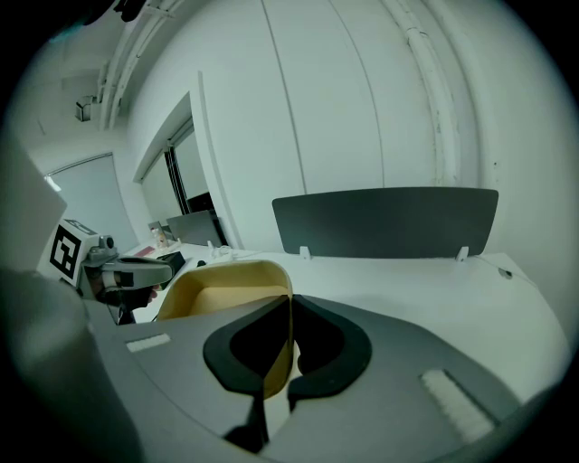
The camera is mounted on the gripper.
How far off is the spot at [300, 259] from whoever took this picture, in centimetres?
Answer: Roughly 54.9cm.
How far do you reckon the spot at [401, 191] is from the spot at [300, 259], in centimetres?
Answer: It comes to 42.2cm.
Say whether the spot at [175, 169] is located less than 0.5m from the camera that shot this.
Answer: no
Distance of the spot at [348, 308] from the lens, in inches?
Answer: Looks like 3.1in.
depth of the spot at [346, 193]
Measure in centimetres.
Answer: The camera is 37.6cm from the spot at [346, 193].
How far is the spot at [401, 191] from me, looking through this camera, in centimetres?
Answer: Somewhere near 30.7cm.
